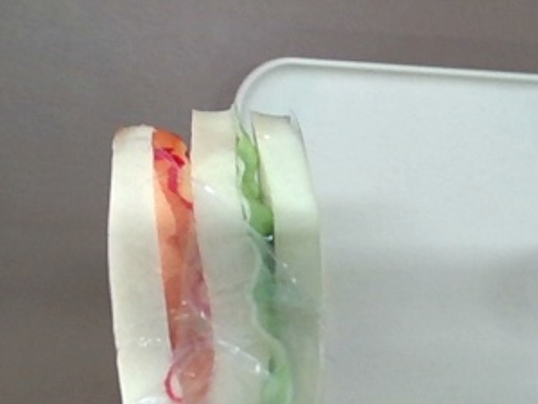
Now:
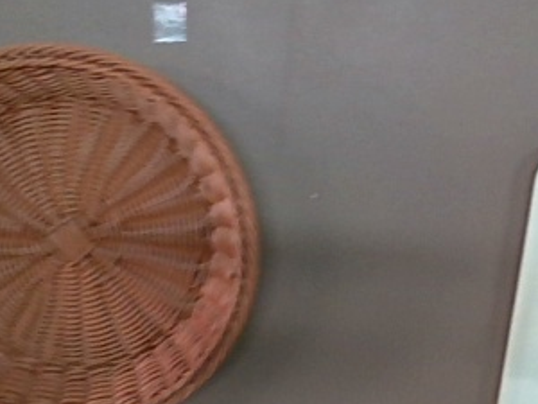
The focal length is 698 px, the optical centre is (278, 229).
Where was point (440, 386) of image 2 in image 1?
hidden
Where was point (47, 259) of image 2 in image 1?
out of view
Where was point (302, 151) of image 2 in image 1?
out of view
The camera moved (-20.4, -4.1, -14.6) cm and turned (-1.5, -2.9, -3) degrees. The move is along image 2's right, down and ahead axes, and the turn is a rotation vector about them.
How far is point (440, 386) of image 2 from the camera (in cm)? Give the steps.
Same point in image 1: hidden, so can't triangulate
Depth ≈ 58.9 cm
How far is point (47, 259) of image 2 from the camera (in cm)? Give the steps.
Same point in image 1: out of view, so can't triangulate
Depth ≈ 55.7 cm
